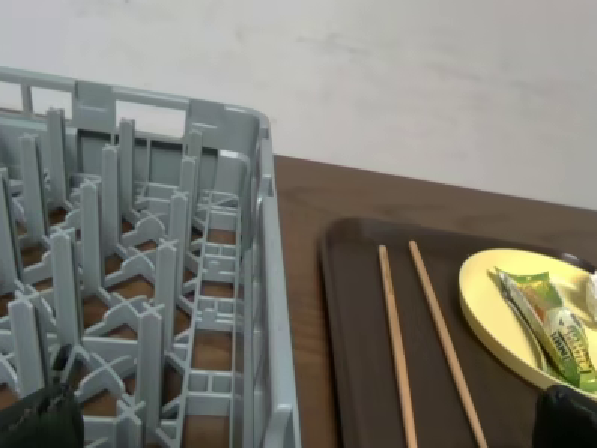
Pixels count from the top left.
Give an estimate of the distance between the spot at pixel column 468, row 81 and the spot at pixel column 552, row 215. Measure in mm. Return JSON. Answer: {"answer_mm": 205}
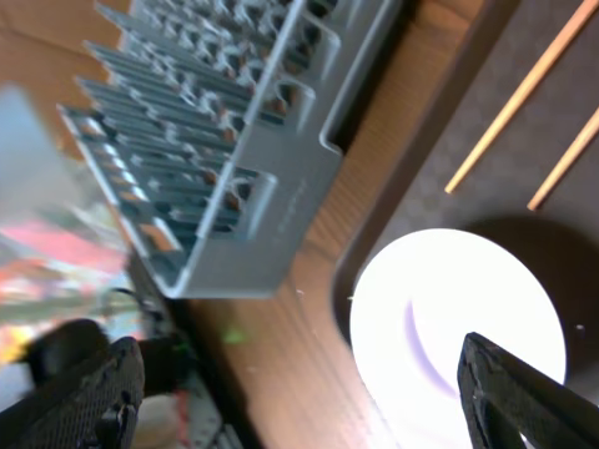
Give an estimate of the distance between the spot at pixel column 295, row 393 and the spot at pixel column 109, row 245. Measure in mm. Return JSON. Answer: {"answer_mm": 769}
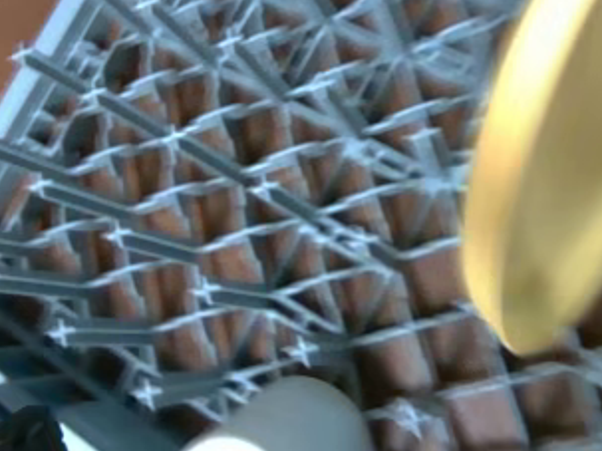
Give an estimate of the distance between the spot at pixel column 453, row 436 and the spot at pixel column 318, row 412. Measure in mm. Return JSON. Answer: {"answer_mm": 77}
